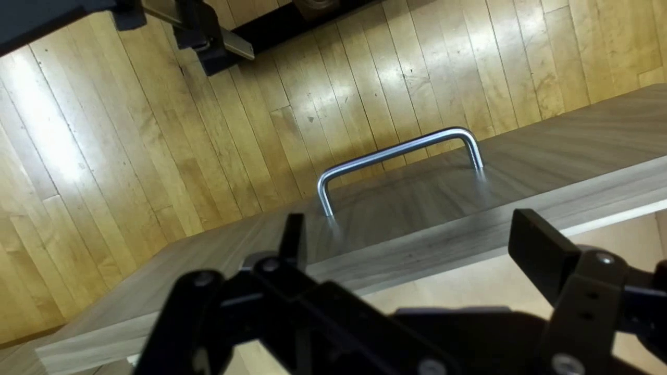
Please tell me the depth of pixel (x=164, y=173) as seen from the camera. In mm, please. 1018 millimetres.
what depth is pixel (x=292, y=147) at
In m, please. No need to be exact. 0.98 metres.
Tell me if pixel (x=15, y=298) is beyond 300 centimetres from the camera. No.
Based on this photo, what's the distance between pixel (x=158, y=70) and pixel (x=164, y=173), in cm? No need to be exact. 26 centimetres.
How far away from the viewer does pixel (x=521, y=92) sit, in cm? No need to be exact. 93 centimetres.
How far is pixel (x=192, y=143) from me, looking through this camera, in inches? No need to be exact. 39 inches.
